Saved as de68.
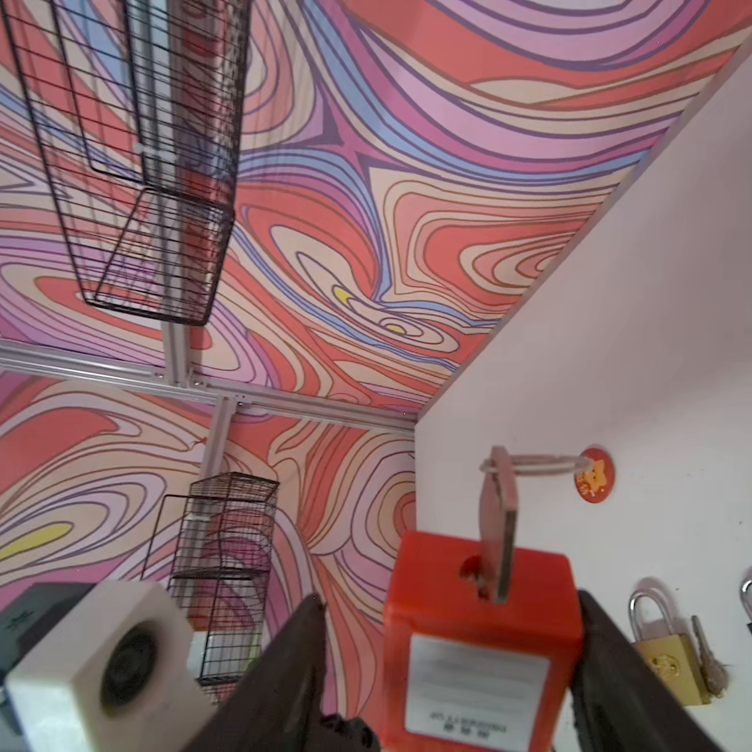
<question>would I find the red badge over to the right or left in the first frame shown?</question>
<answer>Right</answer>
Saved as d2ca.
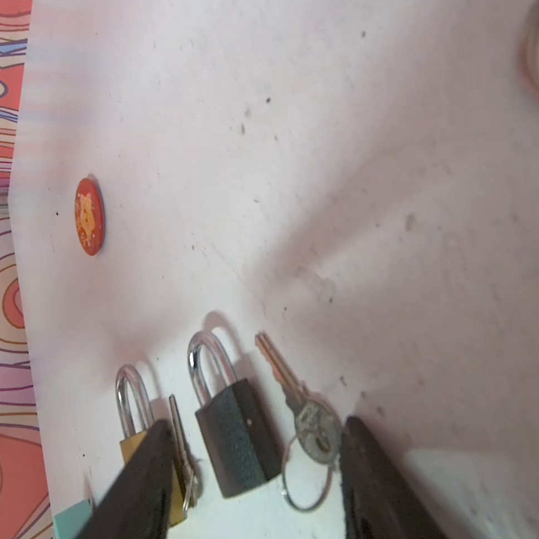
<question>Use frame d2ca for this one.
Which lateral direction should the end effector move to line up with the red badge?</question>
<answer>Left</answer>
